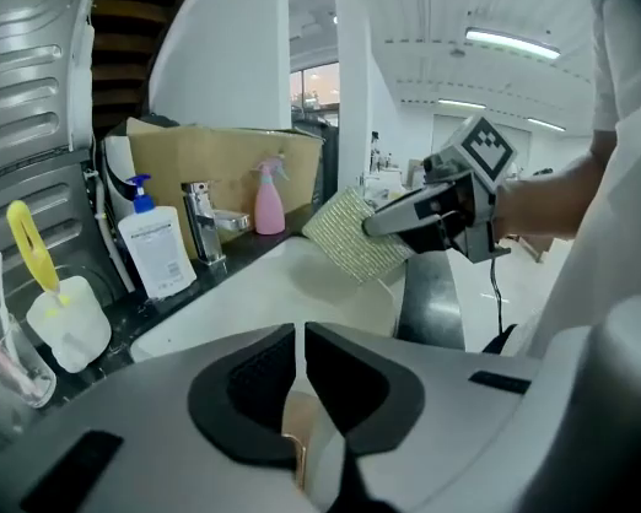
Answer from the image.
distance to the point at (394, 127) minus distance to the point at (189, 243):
479.9 centimetres
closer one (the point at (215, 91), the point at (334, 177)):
the point at (215, 91)
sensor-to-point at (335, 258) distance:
24.9 centimetres
